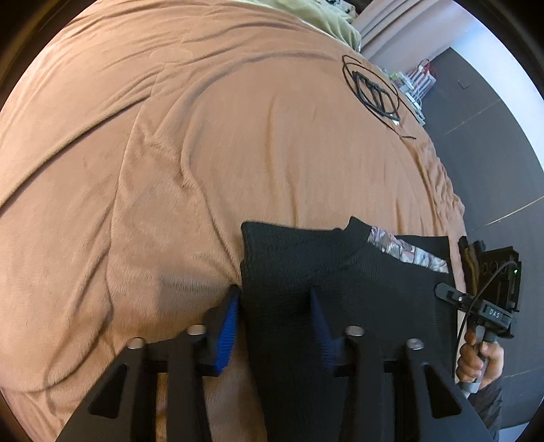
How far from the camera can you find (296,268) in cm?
12.3

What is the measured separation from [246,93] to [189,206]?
0.447ft

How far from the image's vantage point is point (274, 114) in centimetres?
17.3

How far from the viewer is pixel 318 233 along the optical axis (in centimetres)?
13.6

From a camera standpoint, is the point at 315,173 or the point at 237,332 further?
the point at 315,173

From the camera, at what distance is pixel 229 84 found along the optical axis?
163 millimetres

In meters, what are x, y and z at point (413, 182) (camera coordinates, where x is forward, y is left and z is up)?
(0.294, -0.242, 0.091)

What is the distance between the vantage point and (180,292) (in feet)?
0.31

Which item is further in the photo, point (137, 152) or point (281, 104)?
point (281, 104)

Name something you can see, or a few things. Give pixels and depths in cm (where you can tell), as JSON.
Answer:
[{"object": "patterned inner band", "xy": [408, 251]}, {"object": "small black knit garment", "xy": [340, 289], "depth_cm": 13.1}, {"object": "brown blanket", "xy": [203, 169], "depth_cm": 12.2}]

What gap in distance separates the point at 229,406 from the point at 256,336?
45 mm

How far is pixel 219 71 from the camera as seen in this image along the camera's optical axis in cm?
16.4

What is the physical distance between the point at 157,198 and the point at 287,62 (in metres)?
0.29

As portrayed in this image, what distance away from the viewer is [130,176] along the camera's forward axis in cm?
9.9

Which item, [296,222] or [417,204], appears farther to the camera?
[417,204]

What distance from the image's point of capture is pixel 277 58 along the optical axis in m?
0.23

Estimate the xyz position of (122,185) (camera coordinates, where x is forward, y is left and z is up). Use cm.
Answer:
(9.6, 8.7, 2.9)

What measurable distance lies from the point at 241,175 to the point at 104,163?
9.4 cm
